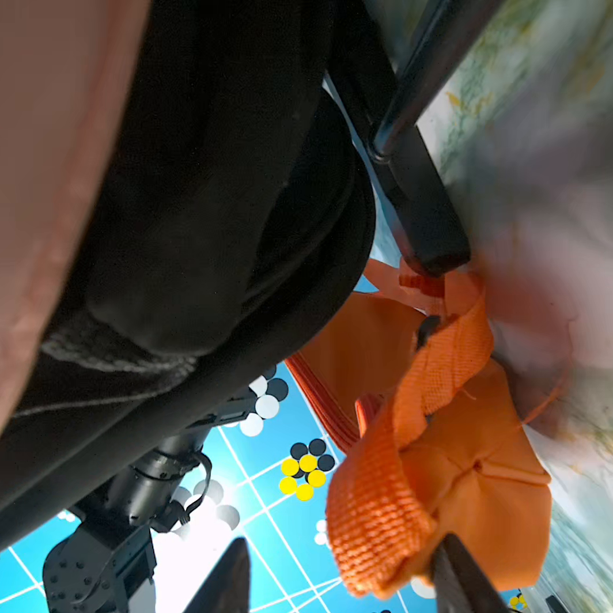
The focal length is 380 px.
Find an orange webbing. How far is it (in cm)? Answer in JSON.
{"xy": [381, 524], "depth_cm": 9.5}
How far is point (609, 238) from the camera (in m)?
0.106
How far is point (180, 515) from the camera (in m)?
0.377
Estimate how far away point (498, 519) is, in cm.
13.4
